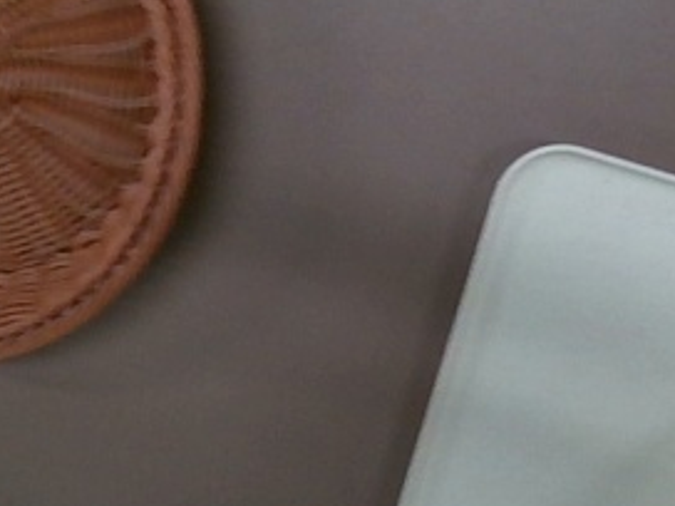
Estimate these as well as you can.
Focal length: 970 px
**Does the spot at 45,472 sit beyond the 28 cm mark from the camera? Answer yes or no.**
Yes

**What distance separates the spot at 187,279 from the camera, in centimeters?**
Approximately 52.9 cm

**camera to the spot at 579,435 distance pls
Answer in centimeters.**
Approximately 50.8 cm

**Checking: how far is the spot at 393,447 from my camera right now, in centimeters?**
Approximately 52.9 cm

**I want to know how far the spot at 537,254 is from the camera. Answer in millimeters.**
Approximately 492 mm

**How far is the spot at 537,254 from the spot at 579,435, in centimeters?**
Approximately 10.2 cm

